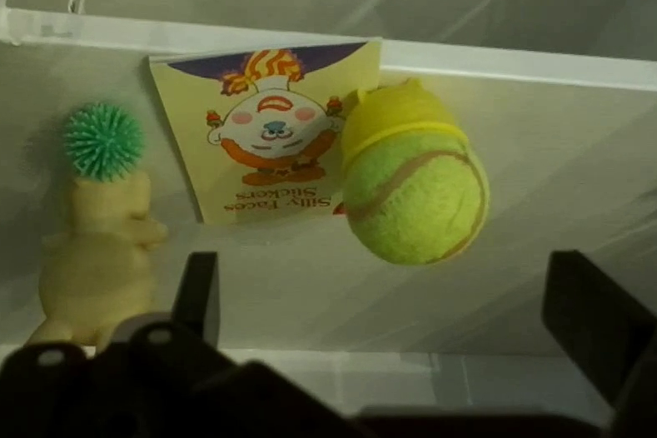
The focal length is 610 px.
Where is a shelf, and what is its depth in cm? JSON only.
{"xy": [534, 153], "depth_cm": 34.2}
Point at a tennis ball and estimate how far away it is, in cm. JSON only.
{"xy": [418, 207], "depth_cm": 24.9}
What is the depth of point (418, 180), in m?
0.248
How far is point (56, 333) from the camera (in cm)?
28.9
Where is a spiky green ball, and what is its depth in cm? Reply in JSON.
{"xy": [104, 141], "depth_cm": 27.8}
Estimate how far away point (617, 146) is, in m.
0.339
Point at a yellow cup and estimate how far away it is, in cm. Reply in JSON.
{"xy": [400, 115], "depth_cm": 26.6}
